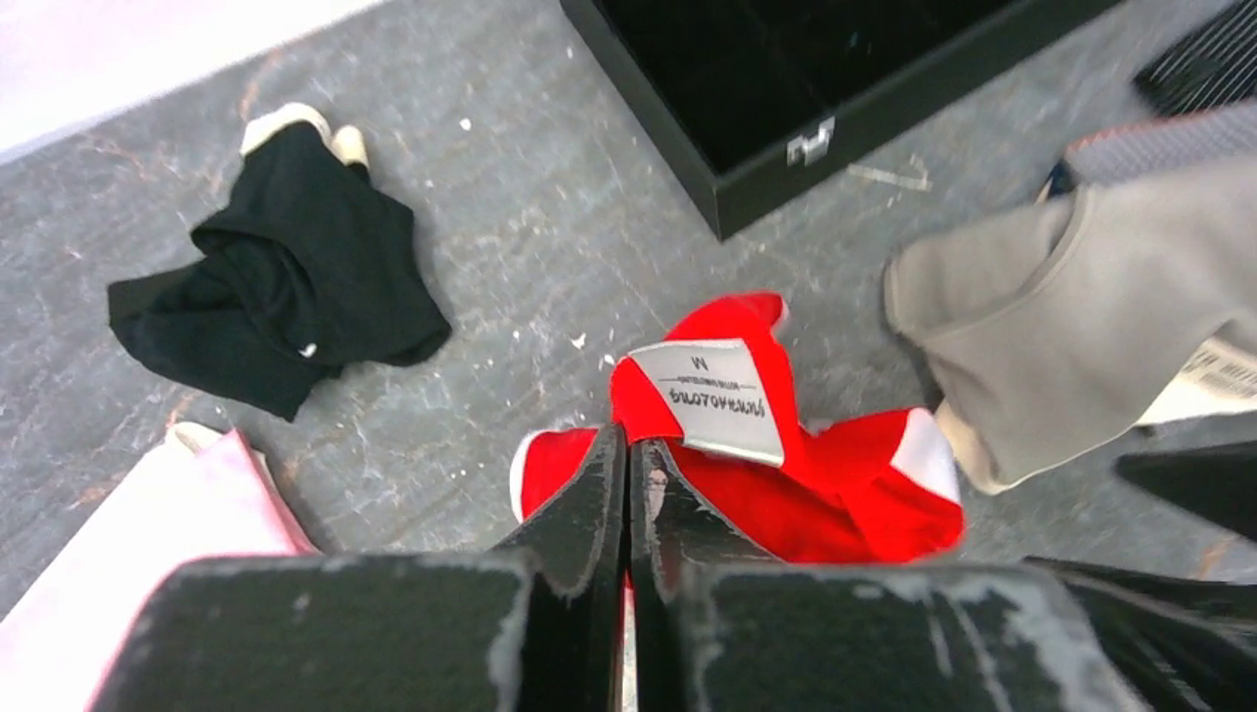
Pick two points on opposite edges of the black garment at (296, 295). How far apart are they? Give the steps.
True size ≈ 18.1 cm
Edge pixels: (199, 387), (395, 202)
Apparent size = √((395 - 199)² + (387 - 202)²) = 270 px
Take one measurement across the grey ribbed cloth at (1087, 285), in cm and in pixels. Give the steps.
True size ≈ 12.2 cm
Edge pixels: (1059, 198), (1133, 424)
Apparent size = √((1133 - 1059)² + (424 - 198)²) = 238 px
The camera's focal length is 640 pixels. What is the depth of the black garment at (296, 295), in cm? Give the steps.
Distance from the camera = focal length × true size / apparent size = 640 × 18.1 / 270 = 42.9 cm
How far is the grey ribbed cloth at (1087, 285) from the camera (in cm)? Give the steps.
Distance from the camera = focal length × true size / apparent size = 640 × 12.2 / 238 = 32.8 cm
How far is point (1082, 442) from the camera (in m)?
0.325
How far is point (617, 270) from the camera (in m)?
0.446
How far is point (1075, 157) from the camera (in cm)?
37.8
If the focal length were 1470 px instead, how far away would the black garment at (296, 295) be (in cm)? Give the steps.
Distance from the camera = focal length × true size / apparent size = 1470 × 18.1 / 270 = 98.5 cm
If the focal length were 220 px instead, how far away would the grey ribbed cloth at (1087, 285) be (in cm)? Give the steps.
Distance from the camera = focal length × true size / apparent size = 220 × 12.2 / 238 = 11.3 cm
